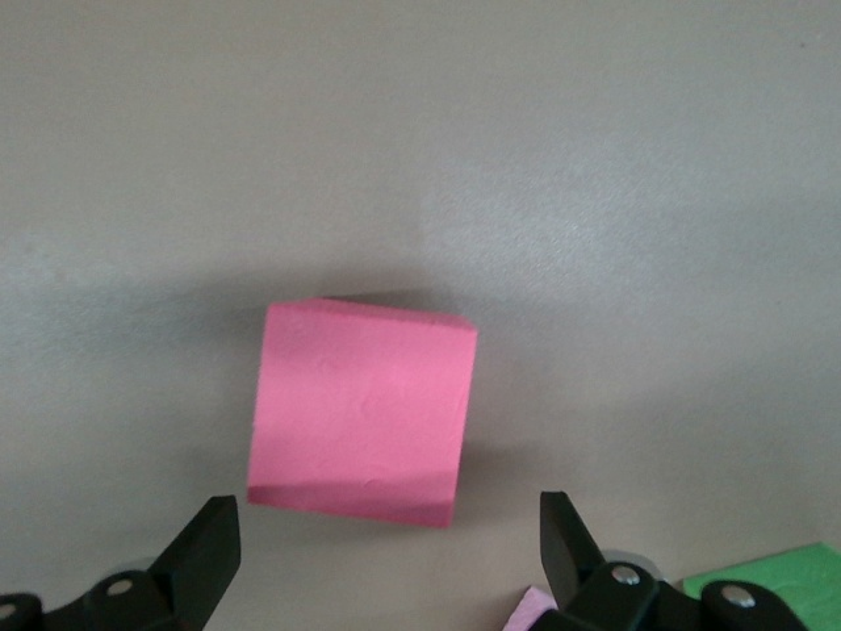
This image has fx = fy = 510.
Would a leftward sideways sweep of the gripper, in the camera's view, be the direction that could clip the green block located at column 804, row 575? no
Pushing the green block located at column 804, row 575 over toward the pink block located at column 363, row 391: left or right, camera view? left
